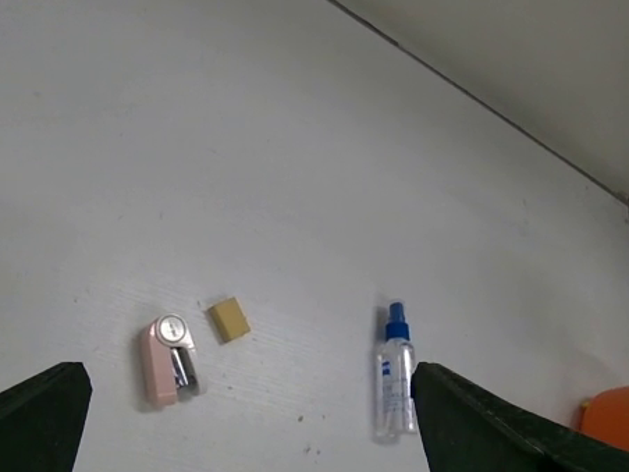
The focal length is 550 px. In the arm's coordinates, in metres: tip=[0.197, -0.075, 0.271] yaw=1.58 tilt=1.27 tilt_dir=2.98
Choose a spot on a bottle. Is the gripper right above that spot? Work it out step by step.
Bottle: at (395, 358)
Spot straight below the gripper: (73, 451)
Gap right in the picture ≈ 0.276 m
Gap up in the picture ≈ 0.094 m
Picture right, in the arm's axes = (cos(yaw), sin(yaw)) = (cos(1.58), sin(1.58)) = (-0.009, 1.000)
Picture up, in the arm's axes = (-sin(yaw), cos(yaw)) = (-1.000, -0.009)
Move = gap right × picture right + gap up × picture up = 0.276 × (-0.009, 1.000) + 0.094 × (-1.000, -0.009) = (-0.096, 0.275) m
Target = tip + move = (0.197, -0.075) + (-0.096, 0.275) = (0.101, 0.200) m
Length of the move = √((-0.096)² + 0.275²) = 0.291 m
Lined up (within 0.02 m)? 0.291 ≥ 0.02, so no
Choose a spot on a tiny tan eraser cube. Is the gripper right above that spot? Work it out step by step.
Tiny tan eraser cube: at (231, 323)
Spot straight below the gripper: (73, 451)
Gap right in the picture ≈ 0.110 m
Gap up in the picture ≈ 0.105 m
Picture right, in the arm's axes = (cos(yaw), sin(yaw)) = (cos(1.58), sin(1.58)) = (-0.009, 1.000)
Picture up, in the arm's axes = (-sin(yaw), cos(yaw)) = (-1.000, -0.009)
Move = gap right × picture right + gap up × picture up = 0.110 × (-0.009, 1.000) + 0.105 × (-1.000, -0.009) = (-0.106, 0.109) m
Target = tip + move = (0.197, -0.075) + (-0.106, 0.109) = (0.091, 0.034) m
Length of the move = √((-0.106)² + 0.109²) = 0.152 m
Lined up (within 0.02 m)? 0.152 ≥ 0.02, so no
